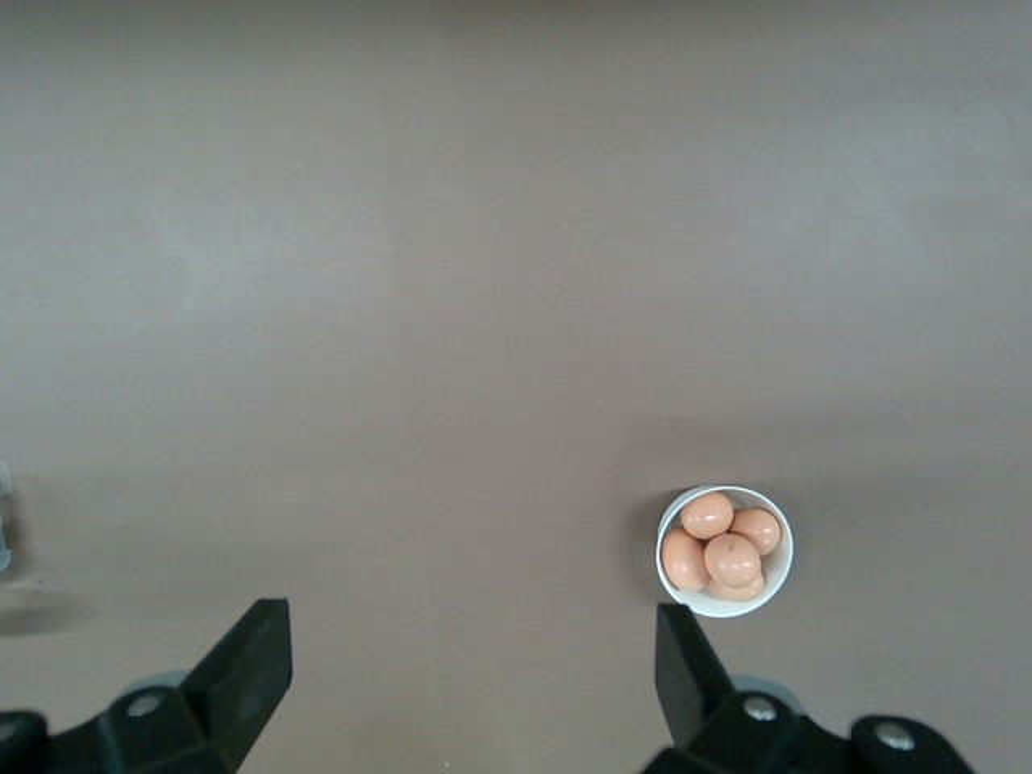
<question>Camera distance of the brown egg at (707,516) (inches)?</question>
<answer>Roughly 21 inches</answer>
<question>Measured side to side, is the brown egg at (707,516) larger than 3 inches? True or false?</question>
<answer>False</answer>
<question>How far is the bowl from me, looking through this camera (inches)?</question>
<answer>Roughly 21 inches</answer>
